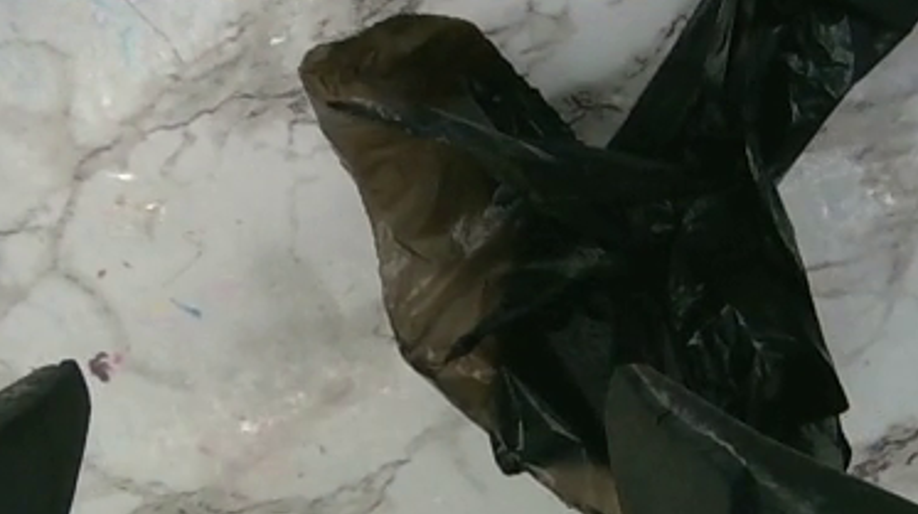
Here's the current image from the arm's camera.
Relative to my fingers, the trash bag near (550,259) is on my right.
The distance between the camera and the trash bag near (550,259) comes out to 217 millimetres.
